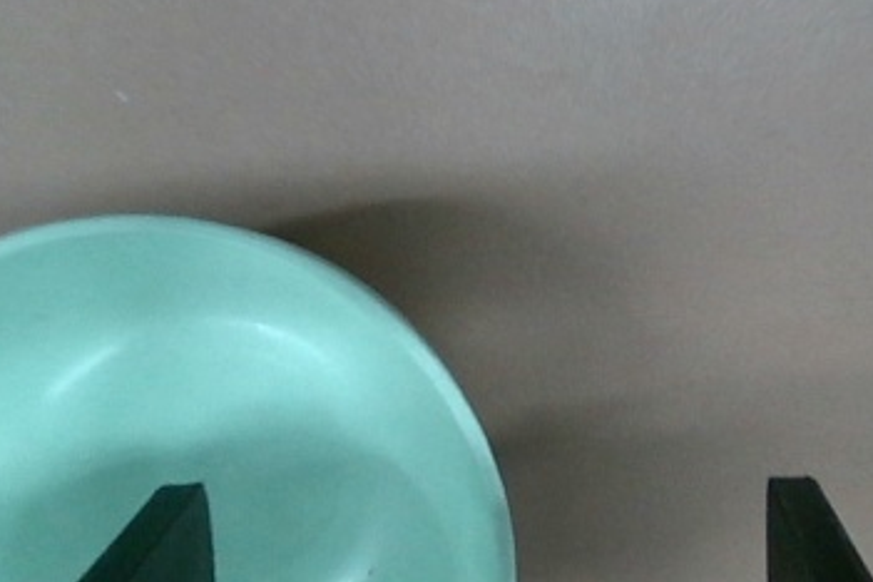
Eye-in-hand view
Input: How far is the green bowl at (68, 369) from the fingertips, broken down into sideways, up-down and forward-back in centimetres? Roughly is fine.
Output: left by 9 cm / up by 1 cm / forward by 4 cm
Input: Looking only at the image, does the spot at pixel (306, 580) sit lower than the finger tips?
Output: yes
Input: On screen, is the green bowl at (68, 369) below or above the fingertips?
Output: above
